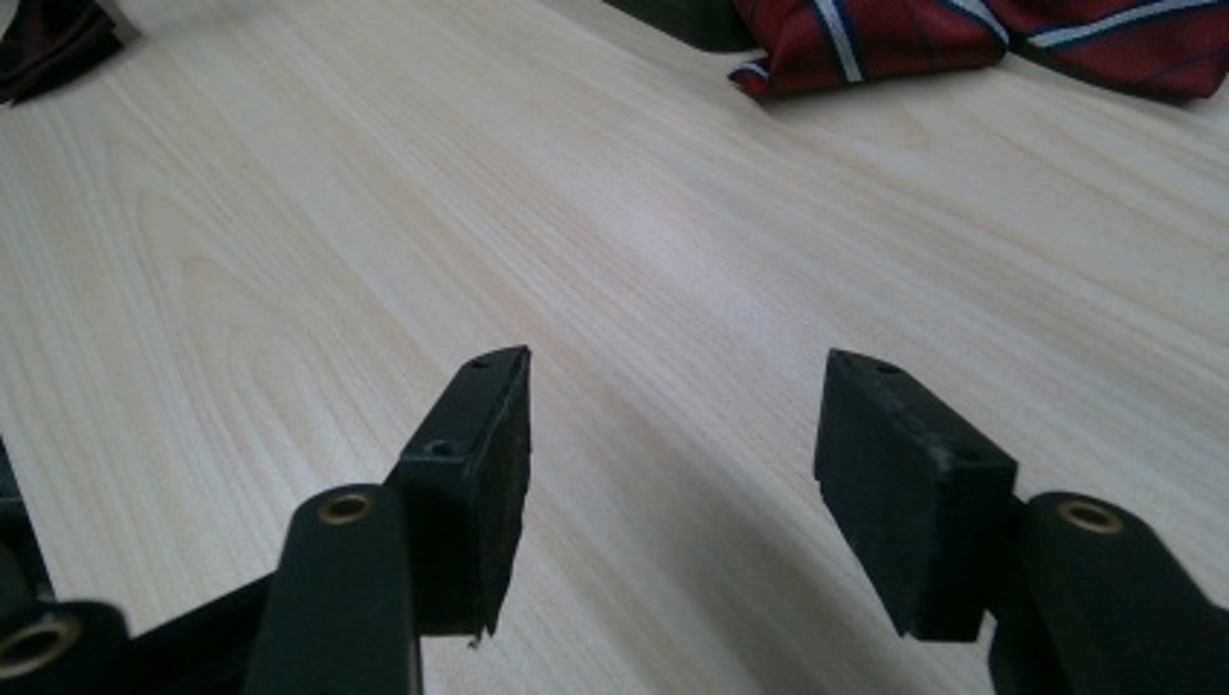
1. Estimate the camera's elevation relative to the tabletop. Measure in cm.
13.8 cm
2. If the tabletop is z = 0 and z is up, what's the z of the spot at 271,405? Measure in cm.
0.0 cm
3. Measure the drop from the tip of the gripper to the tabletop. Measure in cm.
3.5 cm
